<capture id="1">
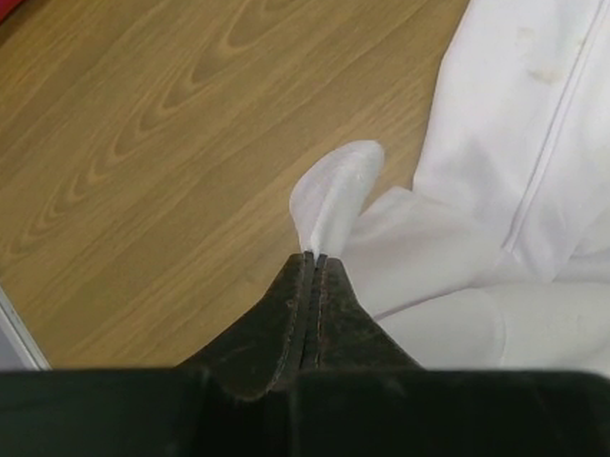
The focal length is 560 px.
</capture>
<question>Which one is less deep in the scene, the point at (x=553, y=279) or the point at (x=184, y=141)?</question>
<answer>The point at (x=553, y=279).</answer>
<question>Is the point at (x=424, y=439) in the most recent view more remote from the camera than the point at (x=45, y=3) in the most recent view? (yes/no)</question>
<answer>No.</answer>
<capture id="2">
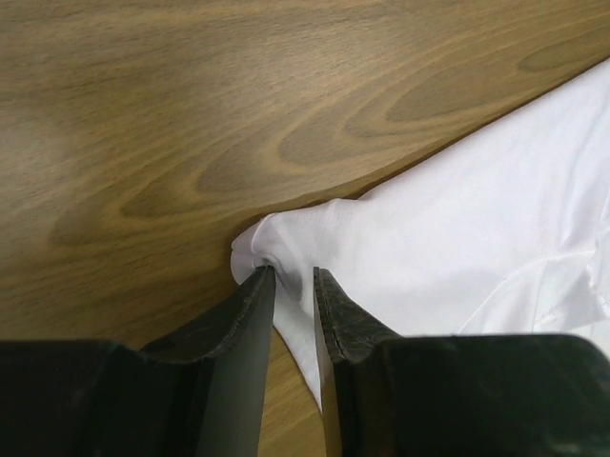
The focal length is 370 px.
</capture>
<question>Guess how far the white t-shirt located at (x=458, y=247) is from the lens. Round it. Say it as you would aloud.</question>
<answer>Twenty-one centimetres.</answer>
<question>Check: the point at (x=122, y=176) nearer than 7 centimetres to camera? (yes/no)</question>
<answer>No.</answer>
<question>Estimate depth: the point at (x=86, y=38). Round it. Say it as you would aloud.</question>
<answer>Eleven centimetres.</answer>
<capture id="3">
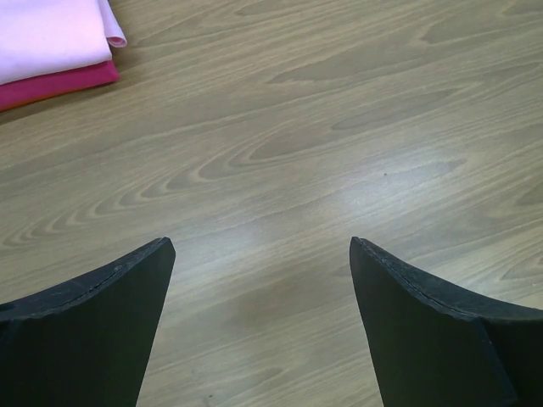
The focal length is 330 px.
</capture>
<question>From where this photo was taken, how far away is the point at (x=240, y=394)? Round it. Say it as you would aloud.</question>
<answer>Thirty-two centimetres.</answer>
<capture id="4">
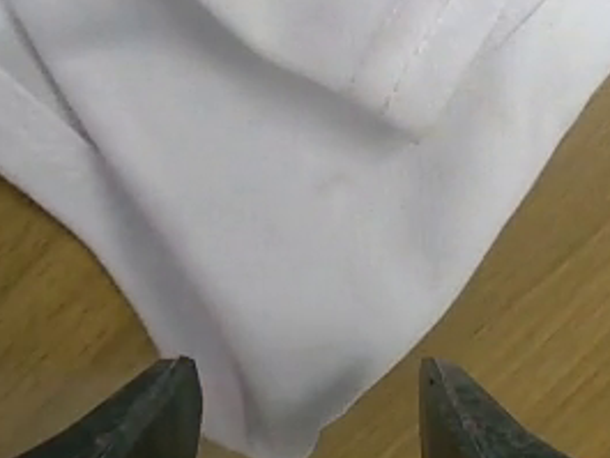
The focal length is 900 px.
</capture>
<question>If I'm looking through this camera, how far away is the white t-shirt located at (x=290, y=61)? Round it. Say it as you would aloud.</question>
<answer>Fifteen centimetres.</answer>
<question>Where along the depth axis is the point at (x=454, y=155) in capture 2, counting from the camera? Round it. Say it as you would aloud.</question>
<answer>Twenty centimetres.</answer>
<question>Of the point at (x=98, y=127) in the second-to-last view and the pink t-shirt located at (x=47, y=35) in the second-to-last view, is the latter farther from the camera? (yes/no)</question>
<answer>No.</answer>
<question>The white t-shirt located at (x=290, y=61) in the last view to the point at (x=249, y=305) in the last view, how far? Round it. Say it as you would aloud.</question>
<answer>Four centimetres.</answer>
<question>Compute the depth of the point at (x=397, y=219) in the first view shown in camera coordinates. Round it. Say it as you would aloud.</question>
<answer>Thirty-two centimetres.</answer>
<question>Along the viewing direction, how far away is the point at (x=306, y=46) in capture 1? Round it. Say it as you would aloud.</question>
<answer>Thirty-five centimetres.</answer>
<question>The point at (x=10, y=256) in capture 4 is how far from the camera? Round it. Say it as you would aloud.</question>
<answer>Seventeen centimetres.</answer>
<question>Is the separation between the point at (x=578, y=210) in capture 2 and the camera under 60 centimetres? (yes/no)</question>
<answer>Yes.</answer>
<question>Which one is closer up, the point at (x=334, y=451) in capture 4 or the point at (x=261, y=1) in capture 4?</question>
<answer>The point at (x=261, y=1) in capture 4.</answer>
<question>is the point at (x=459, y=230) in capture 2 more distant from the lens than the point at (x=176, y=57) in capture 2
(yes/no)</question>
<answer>Yes.</answer>
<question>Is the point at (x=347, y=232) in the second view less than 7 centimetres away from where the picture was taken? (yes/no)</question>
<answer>No.</answer>
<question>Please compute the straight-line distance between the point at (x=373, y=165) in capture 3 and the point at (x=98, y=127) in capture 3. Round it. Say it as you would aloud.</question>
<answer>Thirty centimetres.</answer>
